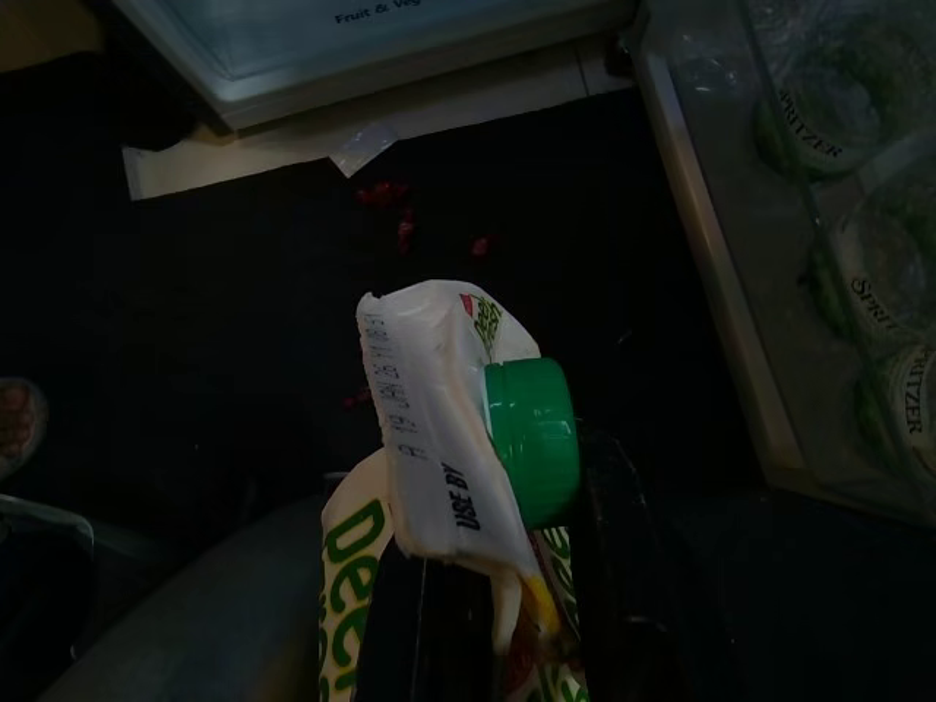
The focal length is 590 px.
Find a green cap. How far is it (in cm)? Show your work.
Pixel: (534, 438)
Opposite edges: (522, 359), (548, 526)
Span in the image = √((548 − 522)² + (526 − 359)²) = 169 px
True span ≈ 2.5 cm
Distance = focal length × true span ÷ span in the image = 590 × 2.5 ÷ 169 = 8.7 cm
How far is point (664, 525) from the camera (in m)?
0.074
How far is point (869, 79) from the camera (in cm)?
24.2
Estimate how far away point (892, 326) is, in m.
0.253
